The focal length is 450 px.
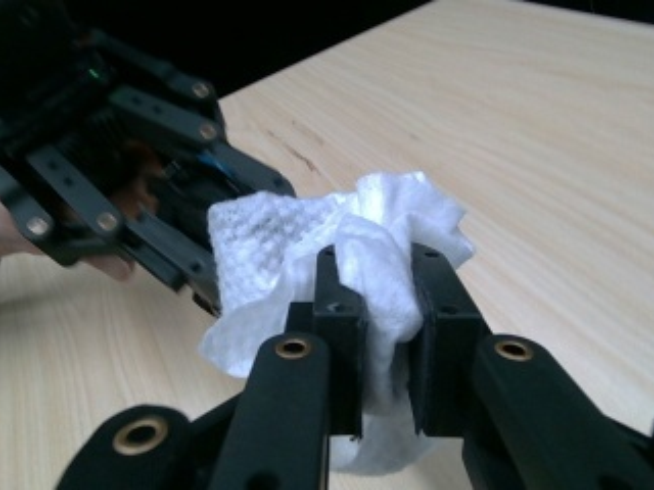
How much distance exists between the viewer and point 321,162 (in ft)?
1.187

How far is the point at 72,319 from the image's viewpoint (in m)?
0.296

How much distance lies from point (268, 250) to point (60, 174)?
9.7 cm

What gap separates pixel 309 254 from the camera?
0.308 feet

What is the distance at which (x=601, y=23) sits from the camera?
1.395 feet

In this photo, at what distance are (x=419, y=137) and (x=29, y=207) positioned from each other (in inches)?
11.00

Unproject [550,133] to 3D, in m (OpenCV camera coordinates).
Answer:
(0.164, -0.082, 0.322)

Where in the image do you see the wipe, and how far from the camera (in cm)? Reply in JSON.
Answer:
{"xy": [381, 260], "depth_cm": 8.5}

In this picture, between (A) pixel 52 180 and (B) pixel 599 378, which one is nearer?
(A) pixel 52 180

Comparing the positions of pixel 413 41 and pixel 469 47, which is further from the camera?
pixel 413 41

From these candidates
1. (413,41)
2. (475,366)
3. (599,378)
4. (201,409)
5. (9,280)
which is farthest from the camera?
(413,41)

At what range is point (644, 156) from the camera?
28.5 cm

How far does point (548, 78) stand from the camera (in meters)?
0.376

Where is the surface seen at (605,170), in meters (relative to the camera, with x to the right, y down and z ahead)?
(0.181, -0.048, 0.284)

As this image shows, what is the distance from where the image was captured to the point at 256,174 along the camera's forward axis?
153 millimetres

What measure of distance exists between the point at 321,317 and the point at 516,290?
0.194 meters

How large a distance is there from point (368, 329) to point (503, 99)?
0.350 meters

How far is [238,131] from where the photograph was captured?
1.407 ft
